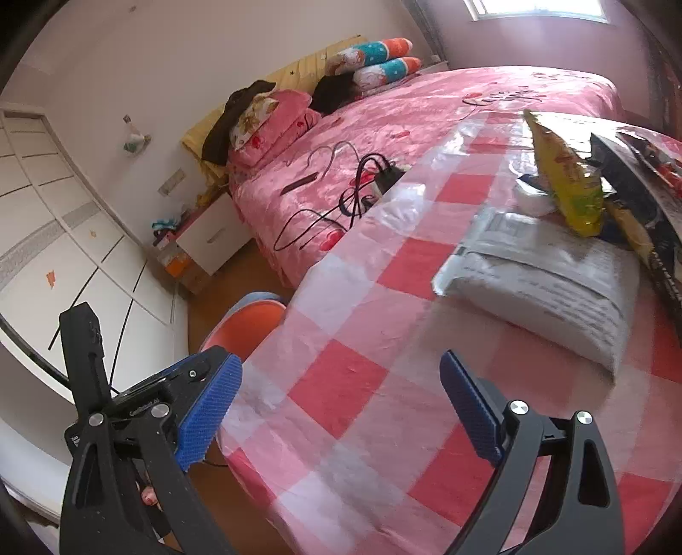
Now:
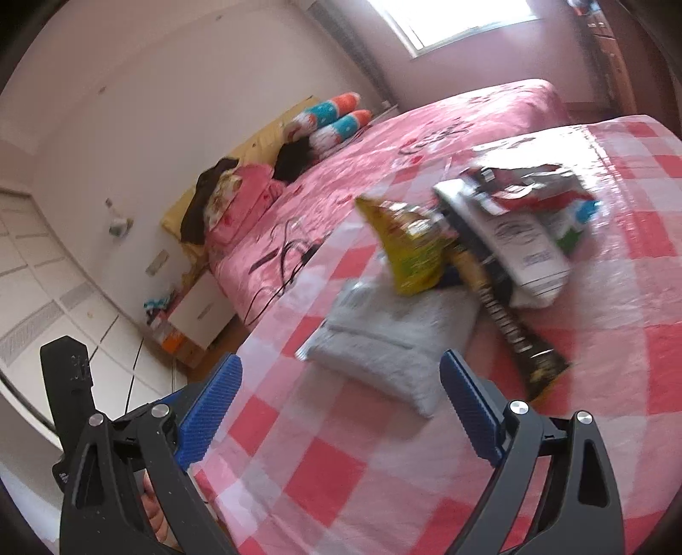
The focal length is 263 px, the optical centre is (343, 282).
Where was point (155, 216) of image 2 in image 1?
[176, 133]
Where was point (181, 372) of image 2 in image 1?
[182, 297]
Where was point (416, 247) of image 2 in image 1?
[585, 186]
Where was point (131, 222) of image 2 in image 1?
[148, 139]
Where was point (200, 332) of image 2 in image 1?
[209, 257]
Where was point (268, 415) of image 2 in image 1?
[366, 373]
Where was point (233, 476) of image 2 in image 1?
[302, 466]
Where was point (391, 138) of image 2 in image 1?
[448, 88]
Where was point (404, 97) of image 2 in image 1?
[456, 56]
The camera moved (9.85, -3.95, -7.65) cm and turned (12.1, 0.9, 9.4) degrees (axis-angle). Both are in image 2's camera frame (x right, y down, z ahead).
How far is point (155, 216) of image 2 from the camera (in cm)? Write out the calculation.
Match in image 1: (176, 133)
Lens distortion: too large to triangulate
Depth by eye ≈ 171.5 cm
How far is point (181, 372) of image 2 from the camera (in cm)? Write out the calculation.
Match in image 1: (182, 297)
Lens distortion: too large to triangulate
Depth by eye ≈ 177.2 cm
